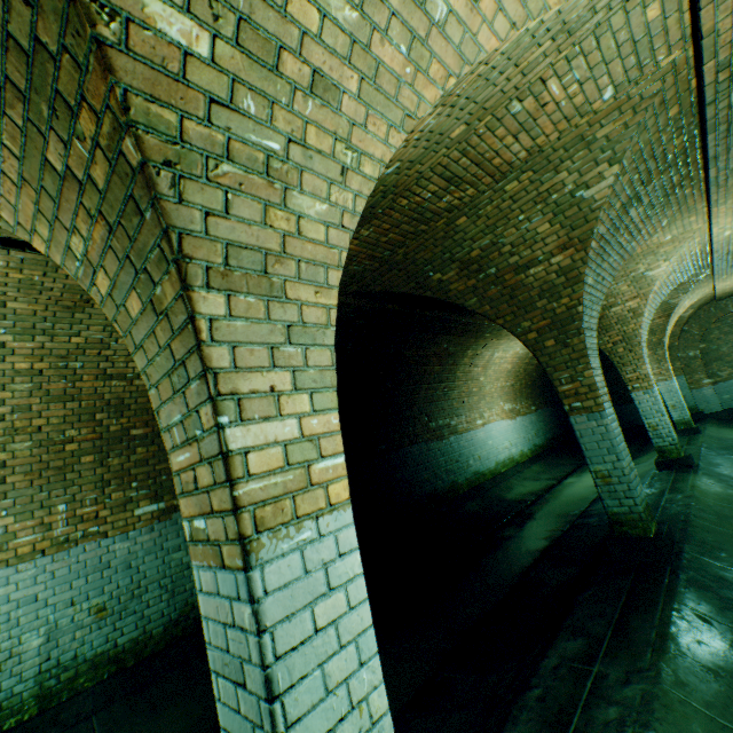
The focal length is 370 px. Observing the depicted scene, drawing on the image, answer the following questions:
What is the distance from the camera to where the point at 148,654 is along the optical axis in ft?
15.5

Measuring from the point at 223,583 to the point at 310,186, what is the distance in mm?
1567

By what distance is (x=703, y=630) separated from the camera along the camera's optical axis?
3.16 meters

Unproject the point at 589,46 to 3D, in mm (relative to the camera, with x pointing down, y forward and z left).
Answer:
(-2254, 2580, -1568)

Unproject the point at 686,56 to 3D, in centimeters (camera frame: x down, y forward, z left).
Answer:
(-242, 286, -250)

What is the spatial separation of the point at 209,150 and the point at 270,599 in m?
1.50

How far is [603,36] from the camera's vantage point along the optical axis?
8.30 feet

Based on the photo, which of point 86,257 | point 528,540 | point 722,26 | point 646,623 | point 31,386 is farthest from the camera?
point 528,540

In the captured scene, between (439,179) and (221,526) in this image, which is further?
(439,179)

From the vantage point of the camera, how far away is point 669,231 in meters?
6.38

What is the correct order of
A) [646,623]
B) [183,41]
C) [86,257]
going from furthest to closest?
[646,623] → [86,257] → [183,41]

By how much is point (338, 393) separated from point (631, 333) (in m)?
6.86

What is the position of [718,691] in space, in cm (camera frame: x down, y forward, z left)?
(231, 260, -250)

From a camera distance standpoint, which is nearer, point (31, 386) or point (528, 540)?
point (31, 386)

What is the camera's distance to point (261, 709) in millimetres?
1120

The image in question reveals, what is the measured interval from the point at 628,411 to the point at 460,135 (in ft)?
60.8

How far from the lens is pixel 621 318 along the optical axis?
330 inches

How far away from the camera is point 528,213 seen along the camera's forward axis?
4180 mm

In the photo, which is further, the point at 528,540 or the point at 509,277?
the point at 528,540

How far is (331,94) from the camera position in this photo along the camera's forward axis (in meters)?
1.53

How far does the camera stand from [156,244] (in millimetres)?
1241

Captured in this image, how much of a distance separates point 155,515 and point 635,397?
1001 cm

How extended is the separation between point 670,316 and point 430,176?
12019mm
